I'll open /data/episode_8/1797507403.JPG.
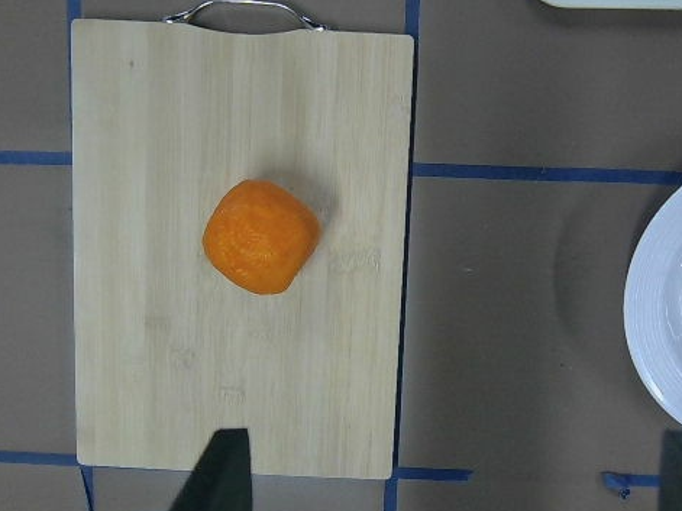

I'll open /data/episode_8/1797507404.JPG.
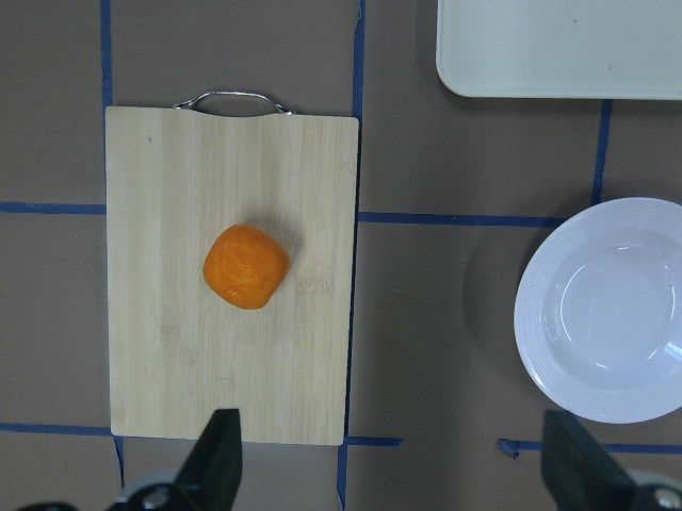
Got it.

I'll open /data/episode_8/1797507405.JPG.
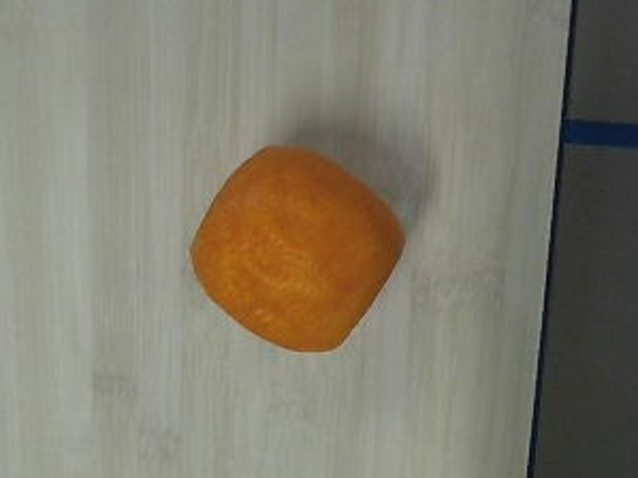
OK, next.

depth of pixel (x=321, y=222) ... 0.315 m
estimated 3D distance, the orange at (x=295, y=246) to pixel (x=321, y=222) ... 0.012 m
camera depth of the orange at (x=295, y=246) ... 0.319 m
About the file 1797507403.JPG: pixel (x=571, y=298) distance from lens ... 0.498 m
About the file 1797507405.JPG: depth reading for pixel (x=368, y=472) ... 0.402 m
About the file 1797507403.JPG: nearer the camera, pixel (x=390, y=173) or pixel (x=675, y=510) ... pixel (x=675, y=510)
